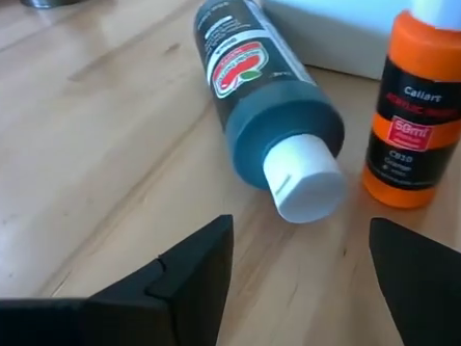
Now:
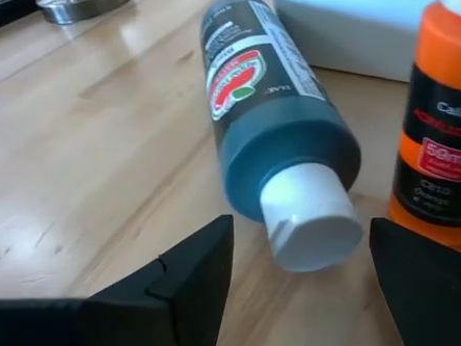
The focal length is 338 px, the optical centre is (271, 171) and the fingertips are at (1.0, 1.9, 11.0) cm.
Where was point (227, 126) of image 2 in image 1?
[236, 102]
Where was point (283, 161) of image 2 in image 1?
[284, 132]
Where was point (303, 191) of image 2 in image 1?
[301, 154]
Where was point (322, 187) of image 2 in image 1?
[315, 152]
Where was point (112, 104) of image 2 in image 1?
[103, 88]
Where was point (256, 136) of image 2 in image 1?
[263, 111]
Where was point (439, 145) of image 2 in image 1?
[405, 121]
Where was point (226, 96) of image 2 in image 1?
[234, 77]
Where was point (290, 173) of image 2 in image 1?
[290, 142]
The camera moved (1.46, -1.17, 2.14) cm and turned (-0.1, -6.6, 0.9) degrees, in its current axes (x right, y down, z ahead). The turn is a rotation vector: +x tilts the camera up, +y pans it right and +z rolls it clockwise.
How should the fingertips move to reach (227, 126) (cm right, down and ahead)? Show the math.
In image 1: (236, 102)
Lens distortion: small
Without the rotation = (236, 102) rotated by (0.1, 6.6, -0.9) degrees = (274, 102)
Parallax in x = 274 − 227 = 47 px
Pixels from centre = 274 − 271 = 3 px
Depth = (focal length × move right − pixels from centre × move ahead) / parallax = (338 × 1.46 − 3 × 2.14) / 47 = (493.48 − 6.42) / 47 = 487.06 / 47 = 10.4 cm
Right of the camera = (x − centre x) × depth / focal length = (227 − 271) × 10.4 / 338 = -1.4 cm
Down from the camera = (y − centre y) × depth / focal length = (126 − 171) × 10.4 / 338 = -1.4 cm
Offset = (right, down, depth) − fingertips = (-1.4, -1.4, 10.4) − (1.0, 1.9, 11.0) = (-2.4, -3.3, -0.6) cm
Between the fingers? no
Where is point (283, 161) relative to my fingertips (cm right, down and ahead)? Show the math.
In image 1: (284, 132)
Lens distortion: small
Without the rotation = (284, 132) rotated by (0.1, 6.6, -0.9) degrees = (323, 130)
Parallax in x = 323 − 283 = 40 px
Pixels from centre = 323 − 271 = 52 px
Depth = (focal length × move right − pixels from centre × move ahead) / parallax = (338 × 1.46 − 52 × 2.14) / 40 = (493.48 − 111.28) / 40 = 382.2 / 40 = 9.6 cm
Right of the camera = (x − centre x) × depth / focal length = (283 − 271) × 9.6 / 338 = 0.3 cm
Down from the camera = (y − centre y) × depth / focal length = (161 − 171) × 9.6 / 338 = -0.3 cm
Offset = (right, down, depth) − fingertips = (0.3, -0.3, 9.6) − (1.0, 1.9, 11.0) = (-0.7, -2.2, -1.4) cm
Between the fingers? no
